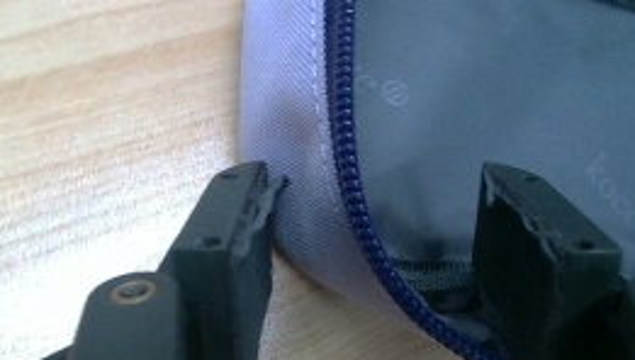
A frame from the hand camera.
Could you check if the spot at pixel (x=592, y=293) is closer to the camera than 10 cm?

yep

What's the length of the vector from the pouch at (x=577, y=79) to the spot at pixel (x=315, y=310)? Reply in plain English.

Straight line: 9 cm.

Relative to the camera, is the spot at pixel (x=130, y=254) farther off than the spot at pixel (x=468, y=100)?

nope

In this picture, how far from the camera is the spot at pixel (x=383, y=23)? Reply in plain English.

Roughly 13 cm.

The spot at pixel (x=208, y=242) and the spot at pixel (x=383, y=23): distance? Reply in plain English.

8 cm

What's the camera depth reading for the pouch at (x=577, y=79)? Reply in plain English.

The depth is 14 cm.

the depth at the spot at pixel (x=96, y=171)? Reply in plain English.

It's about 11 cm away.

